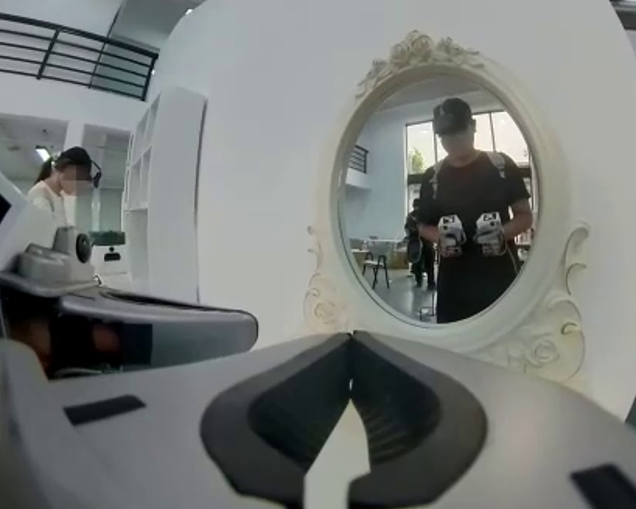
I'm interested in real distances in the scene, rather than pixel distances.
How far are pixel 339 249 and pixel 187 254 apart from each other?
3.238 feet

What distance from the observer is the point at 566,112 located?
0.730ft

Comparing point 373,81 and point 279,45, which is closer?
point 373,81

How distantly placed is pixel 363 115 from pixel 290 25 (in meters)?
0.582

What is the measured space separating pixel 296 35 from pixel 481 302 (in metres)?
0.991

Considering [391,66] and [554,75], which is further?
[391,66]

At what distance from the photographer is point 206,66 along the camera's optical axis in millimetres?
1192

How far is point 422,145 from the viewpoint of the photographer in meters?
0.450

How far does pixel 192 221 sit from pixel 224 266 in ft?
1.343

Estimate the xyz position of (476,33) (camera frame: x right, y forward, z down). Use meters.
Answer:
(0.316, 0.287, -0.457)

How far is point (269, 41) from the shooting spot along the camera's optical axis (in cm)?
73.0

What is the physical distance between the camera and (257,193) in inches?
31.43

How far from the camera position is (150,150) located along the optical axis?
106.1 centimetres

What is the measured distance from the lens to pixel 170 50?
80.75 inches

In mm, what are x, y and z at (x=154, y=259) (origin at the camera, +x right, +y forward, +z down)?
(-824, 1108, 43)

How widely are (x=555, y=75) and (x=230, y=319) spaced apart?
59.1 centimetres

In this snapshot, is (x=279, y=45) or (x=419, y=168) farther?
(x=279, y=45)

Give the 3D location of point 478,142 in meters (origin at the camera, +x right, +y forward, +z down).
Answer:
(0.314, 0.363, -0.218)

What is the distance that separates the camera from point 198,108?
44.11 inches

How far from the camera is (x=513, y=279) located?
343 millimetres

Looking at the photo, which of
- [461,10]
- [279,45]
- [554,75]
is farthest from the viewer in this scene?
[279,45]

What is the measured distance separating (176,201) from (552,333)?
4.885 ft

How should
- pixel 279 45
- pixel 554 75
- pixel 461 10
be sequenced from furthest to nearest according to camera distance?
pixel 279 45, pixel 461 10, pixel 554 75
